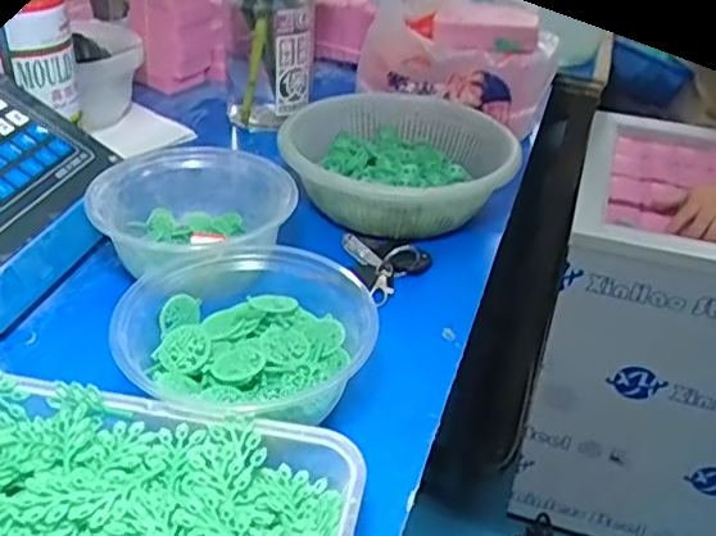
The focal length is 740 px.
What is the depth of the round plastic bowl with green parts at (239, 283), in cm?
41.7
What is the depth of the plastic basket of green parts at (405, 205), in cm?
59.9
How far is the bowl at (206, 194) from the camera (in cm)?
51.7
